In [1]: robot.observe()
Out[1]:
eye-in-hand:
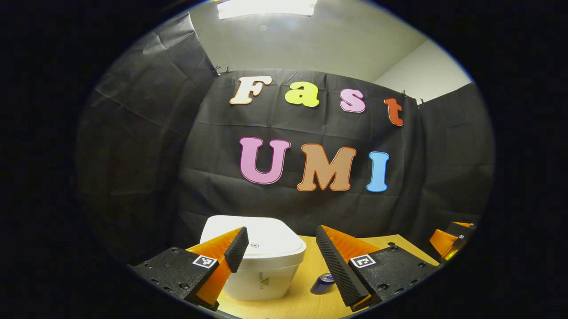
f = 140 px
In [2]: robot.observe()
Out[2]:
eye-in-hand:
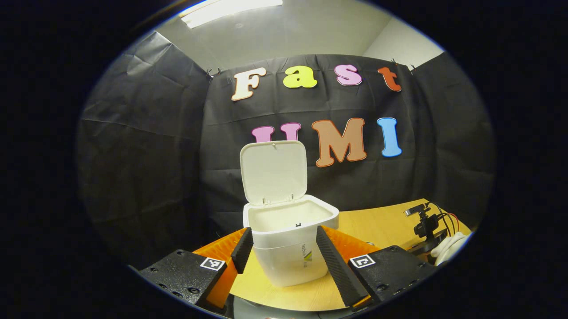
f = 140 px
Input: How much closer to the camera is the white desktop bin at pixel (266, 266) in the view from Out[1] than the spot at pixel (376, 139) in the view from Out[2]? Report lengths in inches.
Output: 21.2
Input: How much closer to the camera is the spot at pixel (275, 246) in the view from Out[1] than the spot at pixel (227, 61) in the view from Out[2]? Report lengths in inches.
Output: 26.8
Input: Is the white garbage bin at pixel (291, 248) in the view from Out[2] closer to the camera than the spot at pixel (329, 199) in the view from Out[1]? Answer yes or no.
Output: Yes.
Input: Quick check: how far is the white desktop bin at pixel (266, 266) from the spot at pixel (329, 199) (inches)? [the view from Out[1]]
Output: 25.2
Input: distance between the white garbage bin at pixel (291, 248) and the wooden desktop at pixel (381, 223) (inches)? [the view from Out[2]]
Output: 21.2
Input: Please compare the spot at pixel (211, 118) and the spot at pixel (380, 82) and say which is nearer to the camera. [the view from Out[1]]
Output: spot at pixel (211, 118)
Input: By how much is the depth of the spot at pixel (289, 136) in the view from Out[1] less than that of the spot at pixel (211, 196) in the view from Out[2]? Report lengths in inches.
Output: 4.7
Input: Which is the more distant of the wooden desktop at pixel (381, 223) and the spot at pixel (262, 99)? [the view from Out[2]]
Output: spot at pixel (262, 99)
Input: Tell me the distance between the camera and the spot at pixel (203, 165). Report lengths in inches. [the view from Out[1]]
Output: 30.7
